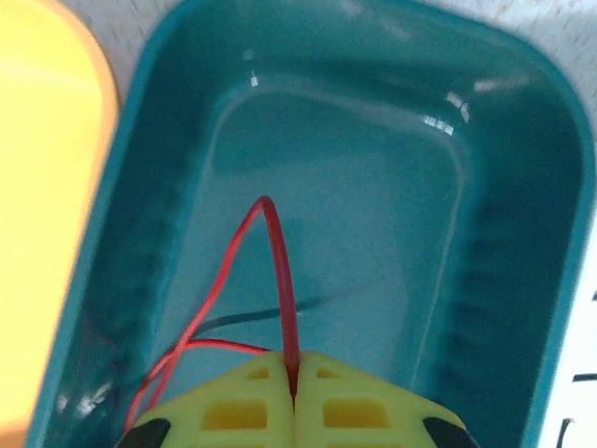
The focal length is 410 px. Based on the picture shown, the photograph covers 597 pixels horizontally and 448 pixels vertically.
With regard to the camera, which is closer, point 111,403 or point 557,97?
point 557,97

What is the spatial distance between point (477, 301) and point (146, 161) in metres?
0.151

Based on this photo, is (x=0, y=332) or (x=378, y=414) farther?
(x=0, y=332)

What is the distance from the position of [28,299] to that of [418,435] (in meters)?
0.199

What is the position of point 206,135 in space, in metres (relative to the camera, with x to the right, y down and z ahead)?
(-0.044, -0.042, 0.193)

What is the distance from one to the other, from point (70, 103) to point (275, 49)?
105mm

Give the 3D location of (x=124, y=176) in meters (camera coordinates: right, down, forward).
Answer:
(-0.060, -0.016, 0.138)

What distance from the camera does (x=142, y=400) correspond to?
19.1 centimetres

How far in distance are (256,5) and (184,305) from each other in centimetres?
13.4

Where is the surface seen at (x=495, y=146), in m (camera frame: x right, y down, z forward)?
(0.088, -0.035, 0.182)

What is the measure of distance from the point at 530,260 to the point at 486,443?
2.83 inches

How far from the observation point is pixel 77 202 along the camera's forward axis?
0.638 feet

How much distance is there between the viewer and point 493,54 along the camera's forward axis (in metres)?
0.149

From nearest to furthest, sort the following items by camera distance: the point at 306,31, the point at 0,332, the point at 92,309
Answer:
the point at 92,309 < the point at 306,31 < the point at 0,332

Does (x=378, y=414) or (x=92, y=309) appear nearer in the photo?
(x=378, y=414)

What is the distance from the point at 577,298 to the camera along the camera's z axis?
141 mm

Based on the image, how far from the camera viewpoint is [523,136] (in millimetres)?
165

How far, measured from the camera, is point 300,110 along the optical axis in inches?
7.83

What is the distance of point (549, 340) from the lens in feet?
0.459

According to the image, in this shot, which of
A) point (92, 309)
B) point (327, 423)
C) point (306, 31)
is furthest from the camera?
point (306, 31)

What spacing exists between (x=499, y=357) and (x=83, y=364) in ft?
0.515

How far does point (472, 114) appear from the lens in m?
0.183

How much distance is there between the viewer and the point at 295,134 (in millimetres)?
199
